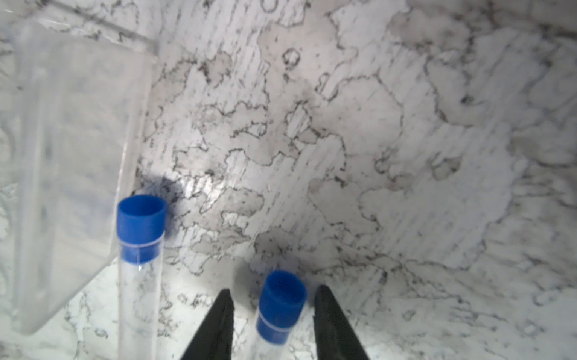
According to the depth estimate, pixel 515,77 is 74 millimeters from the camera.
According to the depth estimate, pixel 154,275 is 93 millimeters from the camera.
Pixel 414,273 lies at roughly 95 millimeters from the camera.
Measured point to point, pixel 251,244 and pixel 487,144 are 82 millimeters apart.
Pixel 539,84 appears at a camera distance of 74 millimeters.
